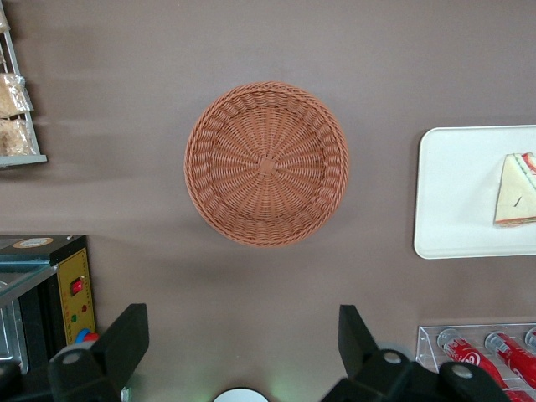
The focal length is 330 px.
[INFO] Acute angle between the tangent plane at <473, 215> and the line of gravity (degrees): 90
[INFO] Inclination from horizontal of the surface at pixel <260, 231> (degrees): 49
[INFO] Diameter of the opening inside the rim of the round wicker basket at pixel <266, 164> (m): 0.275
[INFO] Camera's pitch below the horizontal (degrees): 80
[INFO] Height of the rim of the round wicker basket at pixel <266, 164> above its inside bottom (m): 0.046
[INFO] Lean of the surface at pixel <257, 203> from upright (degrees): 89
